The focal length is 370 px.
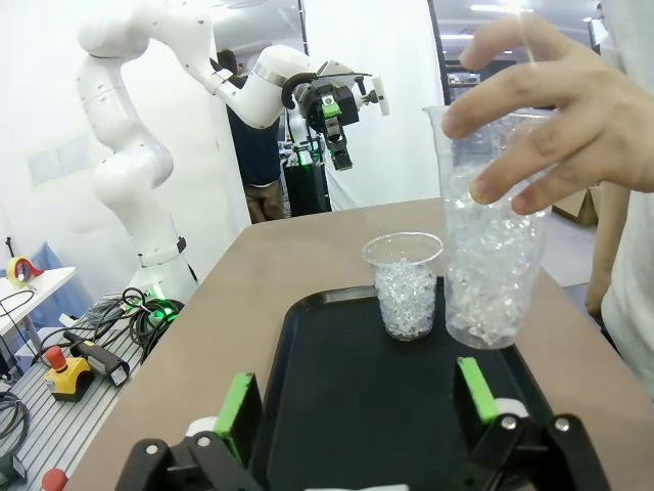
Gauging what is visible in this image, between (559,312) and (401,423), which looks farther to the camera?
(559,312)

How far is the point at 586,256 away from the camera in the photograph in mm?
2105

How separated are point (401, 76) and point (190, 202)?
60.79 inches

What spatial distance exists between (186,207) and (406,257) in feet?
5.357

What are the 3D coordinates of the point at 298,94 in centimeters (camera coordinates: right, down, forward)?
(-5.3, -29.5, 63.0)

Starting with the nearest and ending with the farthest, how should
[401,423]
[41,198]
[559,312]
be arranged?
1. [401,423]
2. [559,312]
3. [41,198]

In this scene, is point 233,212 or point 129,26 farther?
point 233,212

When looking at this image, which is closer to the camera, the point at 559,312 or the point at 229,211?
the point at 559,312

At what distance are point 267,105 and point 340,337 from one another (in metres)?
0.475

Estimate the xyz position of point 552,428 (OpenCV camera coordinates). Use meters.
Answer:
(0.064, 0.049, 0.082)

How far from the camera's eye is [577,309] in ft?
1.302

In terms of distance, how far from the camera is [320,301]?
0.529m

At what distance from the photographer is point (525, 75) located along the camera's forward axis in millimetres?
136

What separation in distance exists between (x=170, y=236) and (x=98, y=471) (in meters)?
0.583

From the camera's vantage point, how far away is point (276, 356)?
1.340ft

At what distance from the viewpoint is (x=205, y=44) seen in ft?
2.093

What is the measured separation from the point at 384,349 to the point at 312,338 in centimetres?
9.6

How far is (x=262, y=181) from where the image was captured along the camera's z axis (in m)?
2.146

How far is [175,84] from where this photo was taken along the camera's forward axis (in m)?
1.570

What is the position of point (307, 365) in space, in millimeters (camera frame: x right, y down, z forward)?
(-23, 126, 408)

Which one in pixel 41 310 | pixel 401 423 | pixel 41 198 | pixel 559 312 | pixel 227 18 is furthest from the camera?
pixel 227 18

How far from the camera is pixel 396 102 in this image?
7.431 feet

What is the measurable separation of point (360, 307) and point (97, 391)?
0.528m
